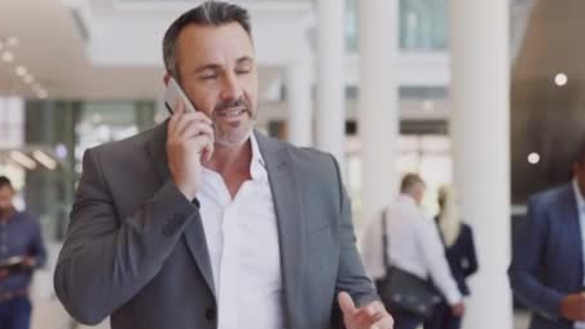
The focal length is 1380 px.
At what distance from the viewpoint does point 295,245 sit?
8.77 ft

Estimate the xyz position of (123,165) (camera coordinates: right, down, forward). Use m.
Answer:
(-0.33, 0.00, 2.72)

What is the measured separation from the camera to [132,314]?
266 centimetres

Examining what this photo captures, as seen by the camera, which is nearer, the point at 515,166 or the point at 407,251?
the point at 407,251

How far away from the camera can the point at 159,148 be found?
2738mm

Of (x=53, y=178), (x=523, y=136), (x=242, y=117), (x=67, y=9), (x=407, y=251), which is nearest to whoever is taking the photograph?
(x=242, y=117)

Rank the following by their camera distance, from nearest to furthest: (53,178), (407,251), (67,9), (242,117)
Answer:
(242,117), (407,251), (67,9), (53,178)

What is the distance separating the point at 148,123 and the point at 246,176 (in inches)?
1234

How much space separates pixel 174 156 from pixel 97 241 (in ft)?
0.74

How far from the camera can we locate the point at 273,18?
25137mm

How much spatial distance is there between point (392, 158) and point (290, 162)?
51.3 ft

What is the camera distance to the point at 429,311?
1014 centimetres

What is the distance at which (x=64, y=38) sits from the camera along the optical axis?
905 inches

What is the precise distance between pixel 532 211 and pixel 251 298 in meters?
3.17

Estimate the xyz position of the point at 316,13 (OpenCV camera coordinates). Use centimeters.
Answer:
(42, -262, 2407)

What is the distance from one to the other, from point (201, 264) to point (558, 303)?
9.98 feet

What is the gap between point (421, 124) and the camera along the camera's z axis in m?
37.0

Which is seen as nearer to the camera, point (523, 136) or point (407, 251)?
point (407, 251)

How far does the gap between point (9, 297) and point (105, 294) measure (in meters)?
8.32

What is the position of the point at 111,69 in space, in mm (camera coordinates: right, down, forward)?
(-3447, -1816, 26361)

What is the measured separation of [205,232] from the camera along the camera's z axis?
265 cm

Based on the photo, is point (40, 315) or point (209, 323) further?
point (40, 315)

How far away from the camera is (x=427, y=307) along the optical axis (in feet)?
33.2
